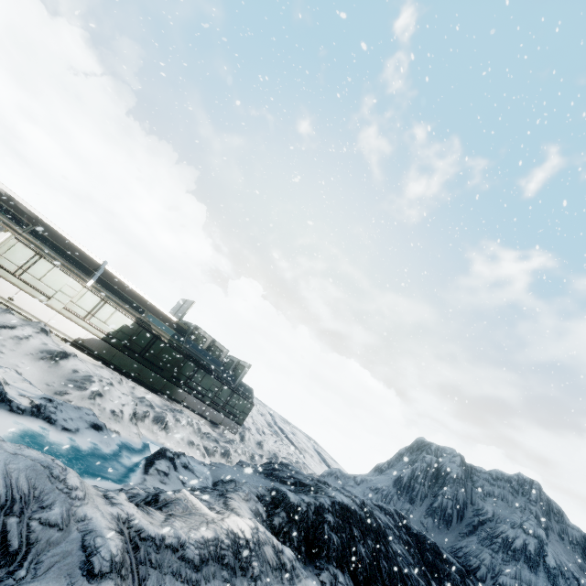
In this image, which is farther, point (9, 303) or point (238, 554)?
point (9, 303)

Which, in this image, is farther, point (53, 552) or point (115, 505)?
point (115, 505)

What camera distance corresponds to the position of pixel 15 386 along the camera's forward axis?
9094mm

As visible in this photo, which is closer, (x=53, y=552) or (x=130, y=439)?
(x=53, y=552)

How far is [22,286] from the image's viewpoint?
14.2 m

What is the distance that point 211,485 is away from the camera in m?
12.5

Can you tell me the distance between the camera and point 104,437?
1009 centimetres

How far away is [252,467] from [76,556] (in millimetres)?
16579

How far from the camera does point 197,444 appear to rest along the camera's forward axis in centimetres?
1542

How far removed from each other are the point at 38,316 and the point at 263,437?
24.1 meters

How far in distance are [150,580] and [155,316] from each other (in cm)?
1736

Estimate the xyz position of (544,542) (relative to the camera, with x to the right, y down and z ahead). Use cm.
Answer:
(1725, 1712, 2011)

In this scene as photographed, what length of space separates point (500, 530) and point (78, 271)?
108 ft

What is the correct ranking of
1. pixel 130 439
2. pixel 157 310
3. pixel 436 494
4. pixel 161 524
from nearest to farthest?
pixel 161 524 → pixel 130 439 → pixel 157 310 → pixel 436 494

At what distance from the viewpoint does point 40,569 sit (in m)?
2.81

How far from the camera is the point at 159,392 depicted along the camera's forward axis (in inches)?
732

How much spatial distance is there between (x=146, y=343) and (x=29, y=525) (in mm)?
16125

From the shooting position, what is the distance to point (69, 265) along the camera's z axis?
15805mm

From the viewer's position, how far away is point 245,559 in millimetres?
5074

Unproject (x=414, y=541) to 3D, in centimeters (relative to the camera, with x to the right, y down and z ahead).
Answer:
(738, 1513, 1783)

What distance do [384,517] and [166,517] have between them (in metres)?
17.8

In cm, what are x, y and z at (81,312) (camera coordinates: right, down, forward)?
(-1142, 106, 1578)

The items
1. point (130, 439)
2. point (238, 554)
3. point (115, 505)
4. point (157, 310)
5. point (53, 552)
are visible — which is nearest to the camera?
point (53, 552)
